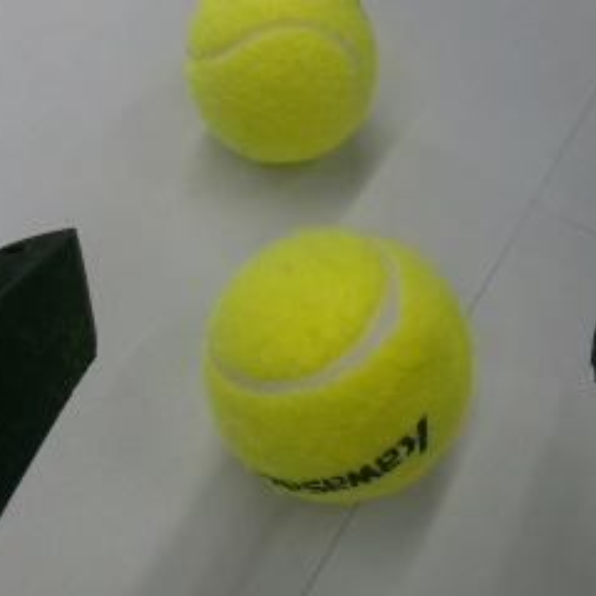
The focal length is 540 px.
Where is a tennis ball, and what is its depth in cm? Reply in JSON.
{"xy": [338, 346], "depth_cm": 10.7}
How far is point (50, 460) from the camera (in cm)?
15.6
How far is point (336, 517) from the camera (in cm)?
15.1
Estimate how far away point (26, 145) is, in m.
0.21
